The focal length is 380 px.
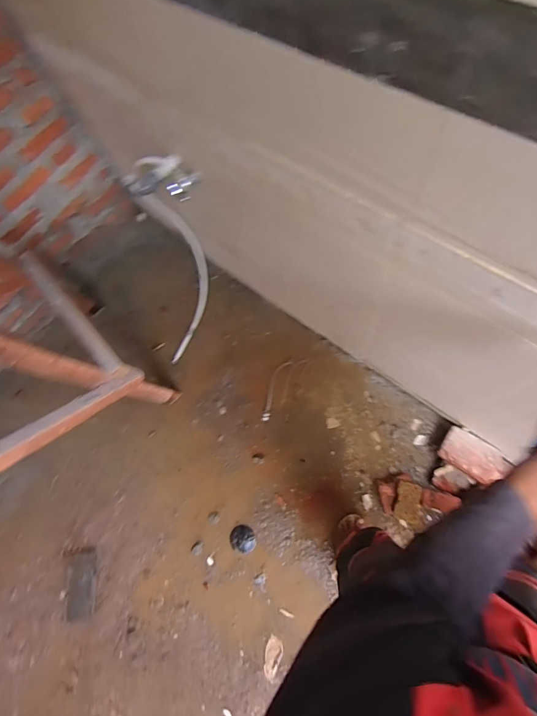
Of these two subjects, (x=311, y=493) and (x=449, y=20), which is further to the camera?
(x=311, y=493)

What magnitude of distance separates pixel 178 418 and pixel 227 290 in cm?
53.9

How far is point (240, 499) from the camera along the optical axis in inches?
49.59

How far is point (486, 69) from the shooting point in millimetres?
335

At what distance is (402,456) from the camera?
1.257 meters

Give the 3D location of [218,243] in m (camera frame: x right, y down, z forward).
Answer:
(-0.171, -0.394, 1.266)

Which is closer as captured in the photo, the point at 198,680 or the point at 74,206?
the point at 198,680

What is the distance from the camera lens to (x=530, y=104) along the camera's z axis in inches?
13.29

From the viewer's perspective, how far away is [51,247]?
4.566 ft

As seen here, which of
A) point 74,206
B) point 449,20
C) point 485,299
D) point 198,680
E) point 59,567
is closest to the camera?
point 449,20

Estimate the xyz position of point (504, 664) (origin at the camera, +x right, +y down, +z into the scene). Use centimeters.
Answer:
(19.3, 25.0, 32.3)

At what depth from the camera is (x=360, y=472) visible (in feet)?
4.123

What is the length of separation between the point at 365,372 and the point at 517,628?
3.195ft

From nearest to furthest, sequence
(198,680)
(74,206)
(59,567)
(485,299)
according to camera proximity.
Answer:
(485,299)
(198,680)
(59,567)
(74,206)

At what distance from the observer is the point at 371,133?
560 millimetres

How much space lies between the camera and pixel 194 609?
3.873 ft

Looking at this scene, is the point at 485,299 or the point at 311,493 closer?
the point at 485,299

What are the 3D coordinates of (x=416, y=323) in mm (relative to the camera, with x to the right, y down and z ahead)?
(342, -80, 866)

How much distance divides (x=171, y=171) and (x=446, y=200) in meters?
0.680

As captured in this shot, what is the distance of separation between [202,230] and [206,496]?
90.2 centimetres

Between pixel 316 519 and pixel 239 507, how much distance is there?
0.250m

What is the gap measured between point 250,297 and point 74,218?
740mm

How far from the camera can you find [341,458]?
4.185 feet
